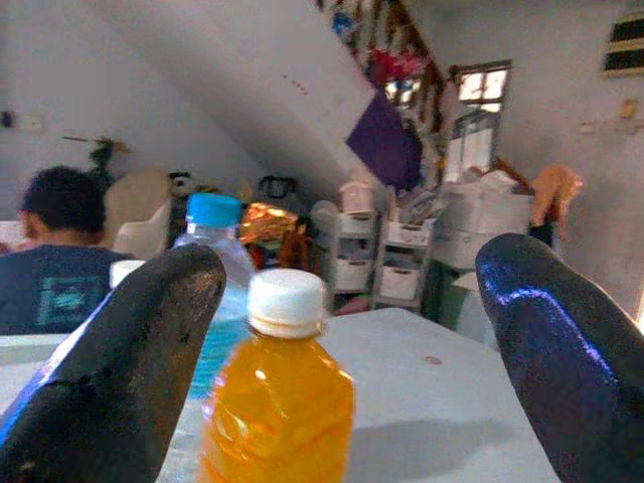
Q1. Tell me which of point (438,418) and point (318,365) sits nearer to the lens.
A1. point (318,365)

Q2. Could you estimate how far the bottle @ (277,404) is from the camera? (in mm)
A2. 146

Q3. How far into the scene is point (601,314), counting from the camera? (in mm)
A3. 63

